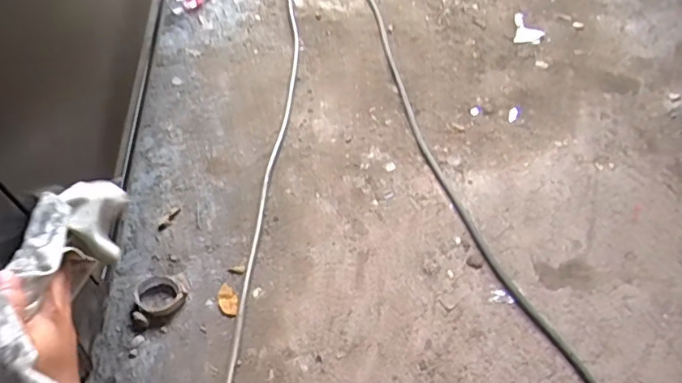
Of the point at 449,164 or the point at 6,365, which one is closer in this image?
the point at 6,365

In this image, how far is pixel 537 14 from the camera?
4.775 ft

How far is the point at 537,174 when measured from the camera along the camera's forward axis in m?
1.097

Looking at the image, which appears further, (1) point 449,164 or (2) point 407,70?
(2) point 407,70

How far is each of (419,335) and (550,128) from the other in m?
0.588

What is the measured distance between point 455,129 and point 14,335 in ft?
3.398

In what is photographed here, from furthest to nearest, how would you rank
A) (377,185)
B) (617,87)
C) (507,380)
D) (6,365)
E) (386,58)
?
(386,58) → (617,87) → (377,185) → (507,380) → (6,365)

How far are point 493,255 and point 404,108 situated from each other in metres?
0.457

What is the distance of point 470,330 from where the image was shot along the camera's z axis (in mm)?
911

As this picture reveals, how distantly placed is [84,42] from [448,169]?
739 mm

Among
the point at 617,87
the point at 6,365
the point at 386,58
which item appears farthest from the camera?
the point at 386,58

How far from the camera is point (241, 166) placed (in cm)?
114.7

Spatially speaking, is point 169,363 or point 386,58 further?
point 386,58

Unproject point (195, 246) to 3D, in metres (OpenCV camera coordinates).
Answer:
(-0.292, 0.110, 1.035)

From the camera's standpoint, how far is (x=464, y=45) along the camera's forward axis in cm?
142.3

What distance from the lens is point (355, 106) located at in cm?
126.5

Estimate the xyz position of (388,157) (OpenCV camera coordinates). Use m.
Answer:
(0.106, -0.076, 1.158)

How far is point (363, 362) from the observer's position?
87.0cm

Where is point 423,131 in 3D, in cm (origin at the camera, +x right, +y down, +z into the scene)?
(19.5, -14.1, 122.4)

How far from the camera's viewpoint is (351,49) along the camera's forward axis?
1415 millimetres

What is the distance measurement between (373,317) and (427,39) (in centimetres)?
85.7

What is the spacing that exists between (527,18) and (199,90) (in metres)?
0.928

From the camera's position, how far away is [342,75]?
1349 millimetres
